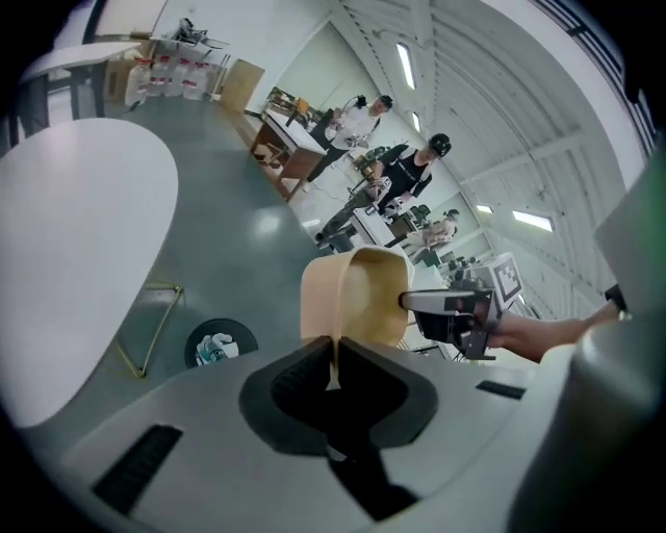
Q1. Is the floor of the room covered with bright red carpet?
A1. No, it is a grey-green floor.

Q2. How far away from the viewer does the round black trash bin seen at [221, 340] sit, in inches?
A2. Roughly 21.2 inches.

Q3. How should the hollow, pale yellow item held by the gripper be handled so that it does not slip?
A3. Grip its wall firmly and steadily.

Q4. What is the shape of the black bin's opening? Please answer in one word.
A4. Round

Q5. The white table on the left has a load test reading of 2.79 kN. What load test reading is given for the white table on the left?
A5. The load test reading given for the table is 2.79 kN.

